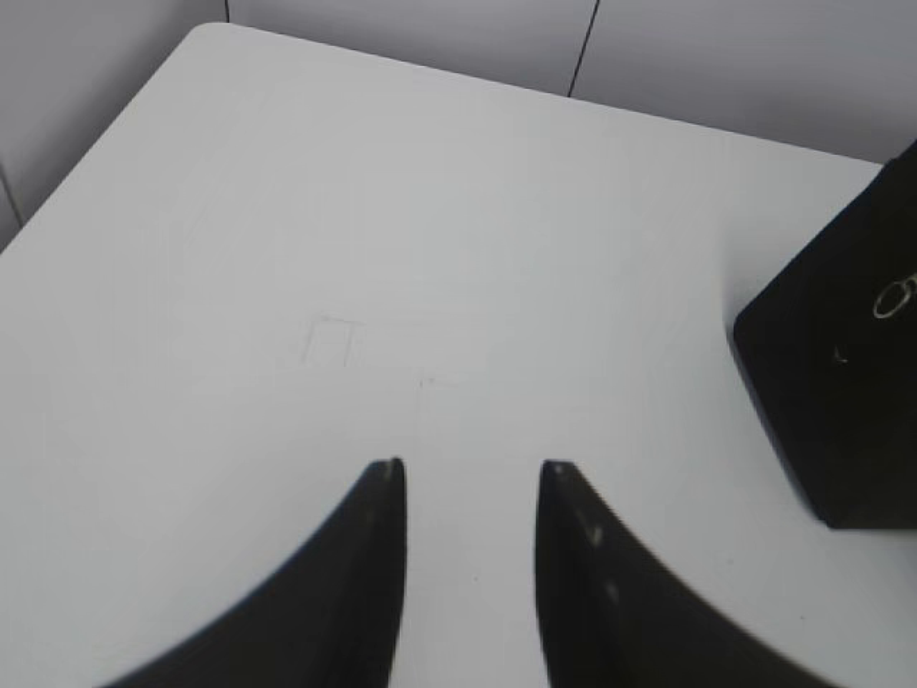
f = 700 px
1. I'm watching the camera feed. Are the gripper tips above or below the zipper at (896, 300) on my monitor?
below
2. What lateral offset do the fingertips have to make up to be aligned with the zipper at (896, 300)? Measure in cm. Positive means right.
20.1
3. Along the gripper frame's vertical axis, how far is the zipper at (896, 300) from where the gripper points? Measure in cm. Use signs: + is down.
3.5
